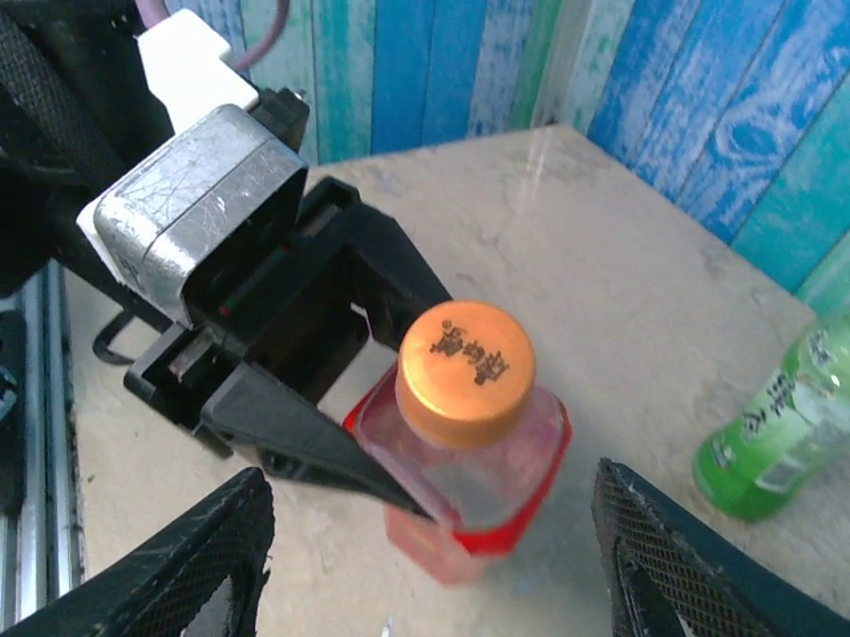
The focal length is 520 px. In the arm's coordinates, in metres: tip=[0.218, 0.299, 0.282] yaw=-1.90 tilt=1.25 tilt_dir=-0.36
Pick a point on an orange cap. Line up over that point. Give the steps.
Orange cap: pixel (466, 370)
Spot straight below the gripper: below the image
Gap right in the image ≈ 0.007 m
Gap up in the image ≈ 0.023 m
Image right, in the arm's axes = (cos(yaw), sin(yaw)) = (cos(-1.90), sin(-1.90)) = (-0.323, -0.946)
Image up, in the arm's axes = (-sin(yaw), cos(yaw)) = (0.946, -0.323)
Move = gap right · image right + gap up · image up = 0.007 · (-0.323, -0.946) + 0.023 · (0.946, -0.323) = (0.019, -0.014) m
Goal = tip + move = (0.218, 0.299) + (0.019, -0.014) = (0.237, 0.285) m
Length of the move = √(0.019² + (-0.014)²) = 0.024 m
Lined up before moving (within 0.02 m)? 0.024 ≥ 0.02, so no
